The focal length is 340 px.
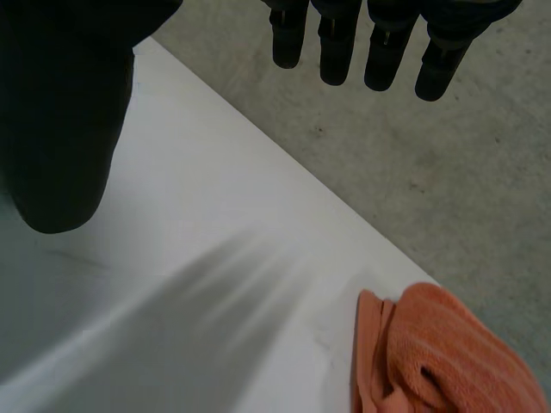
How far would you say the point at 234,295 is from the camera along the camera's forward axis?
0.289 m

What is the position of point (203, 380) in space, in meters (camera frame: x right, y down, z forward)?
(-0.044, 0.113, 0.215)

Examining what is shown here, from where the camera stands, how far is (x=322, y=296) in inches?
14.33

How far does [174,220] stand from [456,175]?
1.617 ft

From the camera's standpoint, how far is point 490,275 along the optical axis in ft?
1.959

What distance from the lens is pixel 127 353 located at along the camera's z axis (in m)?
0.201

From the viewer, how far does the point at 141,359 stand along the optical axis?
0.203 m

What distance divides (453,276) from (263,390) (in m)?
0.516

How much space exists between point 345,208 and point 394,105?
0.670 ft

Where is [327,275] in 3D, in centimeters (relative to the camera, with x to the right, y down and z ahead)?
(6.6, 8.6, 40.4)

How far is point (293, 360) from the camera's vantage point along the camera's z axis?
27.0cm

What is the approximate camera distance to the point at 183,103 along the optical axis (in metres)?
0.558

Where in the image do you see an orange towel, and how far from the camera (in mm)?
(448, 345), 296 mm

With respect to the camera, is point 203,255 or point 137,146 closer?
point 203,255

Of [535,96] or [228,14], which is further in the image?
[228,14]

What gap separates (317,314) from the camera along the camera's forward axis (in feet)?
1.098

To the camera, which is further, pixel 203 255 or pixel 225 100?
pixel 225 100

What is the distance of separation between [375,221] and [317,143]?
190 millimetres
